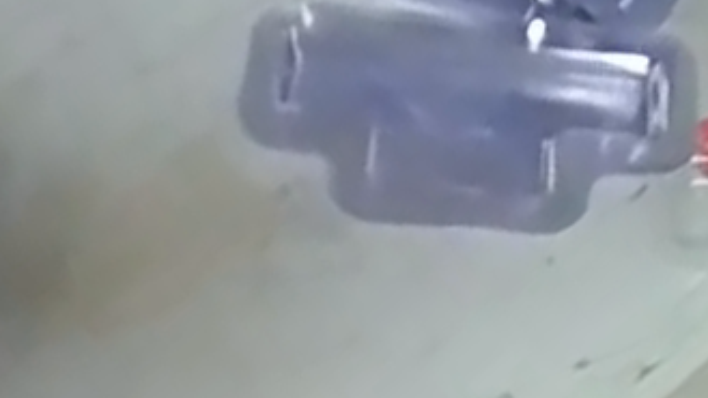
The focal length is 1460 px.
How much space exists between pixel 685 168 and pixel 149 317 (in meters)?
0.17

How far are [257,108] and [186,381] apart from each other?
93mm

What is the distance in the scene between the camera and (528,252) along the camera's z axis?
442 millimetres

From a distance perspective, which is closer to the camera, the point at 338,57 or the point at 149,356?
the point at 149,356

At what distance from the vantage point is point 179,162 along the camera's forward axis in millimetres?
460

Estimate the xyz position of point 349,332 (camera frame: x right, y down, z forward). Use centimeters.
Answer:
(-0.1, 3.9, 43.0)

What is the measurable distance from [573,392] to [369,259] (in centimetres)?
7.5

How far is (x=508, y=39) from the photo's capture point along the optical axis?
0.48 m

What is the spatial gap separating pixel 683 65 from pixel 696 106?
0.02m

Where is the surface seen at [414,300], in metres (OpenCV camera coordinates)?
(0.018, 0.030, 0.436)

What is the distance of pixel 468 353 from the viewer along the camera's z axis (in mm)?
424

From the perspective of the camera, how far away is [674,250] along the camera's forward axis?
0.44 meters

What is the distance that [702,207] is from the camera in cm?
44.6

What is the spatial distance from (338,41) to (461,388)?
0.414 feet

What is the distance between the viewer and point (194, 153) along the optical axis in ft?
1.51

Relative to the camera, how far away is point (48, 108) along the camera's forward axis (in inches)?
18.79

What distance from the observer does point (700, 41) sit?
0.48 metres

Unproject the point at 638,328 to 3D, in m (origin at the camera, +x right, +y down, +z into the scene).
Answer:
(0.083, 0.038, 0.425)

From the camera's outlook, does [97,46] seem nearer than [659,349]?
No

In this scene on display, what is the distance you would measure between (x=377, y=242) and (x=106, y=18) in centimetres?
12.9

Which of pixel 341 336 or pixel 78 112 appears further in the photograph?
pixel 78 112
